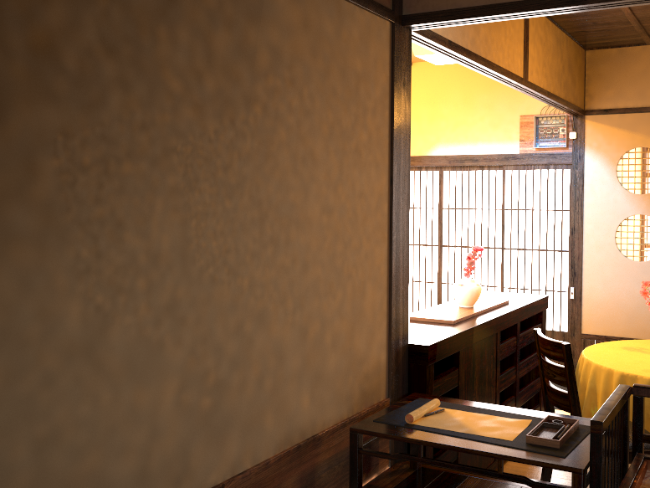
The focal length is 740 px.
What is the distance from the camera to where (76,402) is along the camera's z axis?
6.16ft

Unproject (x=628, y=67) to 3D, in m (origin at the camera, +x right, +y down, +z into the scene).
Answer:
(2.70, -1.57, 6.43)

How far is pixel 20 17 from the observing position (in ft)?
5.54

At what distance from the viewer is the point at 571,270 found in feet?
22.2

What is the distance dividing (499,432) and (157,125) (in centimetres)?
168

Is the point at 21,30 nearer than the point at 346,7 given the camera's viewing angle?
Yes

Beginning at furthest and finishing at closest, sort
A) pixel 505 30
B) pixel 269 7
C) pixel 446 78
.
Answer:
1. pixel 446 78
2. pixel 505 30
3. pixel 269 7

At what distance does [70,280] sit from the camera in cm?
184

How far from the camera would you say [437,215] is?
382 inches

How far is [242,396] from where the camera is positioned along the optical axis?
8.04ft

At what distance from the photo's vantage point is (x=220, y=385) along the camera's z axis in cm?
235

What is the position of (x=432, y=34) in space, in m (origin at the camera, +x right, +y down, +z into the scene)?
(0.53, -1.04, 3.63)

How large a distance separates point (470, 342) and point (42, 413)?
259 cm

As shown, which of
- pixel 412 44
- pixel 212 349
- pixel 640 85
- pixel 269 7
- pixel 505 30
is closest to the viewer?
pixel 212 349

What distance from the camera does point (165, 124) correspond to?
210cm

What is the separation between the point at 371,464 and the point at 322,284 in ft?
3.00

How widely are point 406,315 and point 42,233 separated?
2.05m

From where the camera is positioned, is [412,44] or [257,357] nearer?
[257,357]

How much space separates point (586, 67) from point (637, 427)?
4586 mm

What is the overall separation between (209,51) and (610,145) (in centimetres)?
521

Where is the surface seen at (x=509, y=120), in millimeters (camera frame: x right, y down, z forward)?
(1769, -1182, 7025)

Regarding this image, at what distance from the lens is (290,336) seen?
106 inches

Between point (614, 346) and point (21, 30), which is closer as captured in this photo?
point (21, 30)
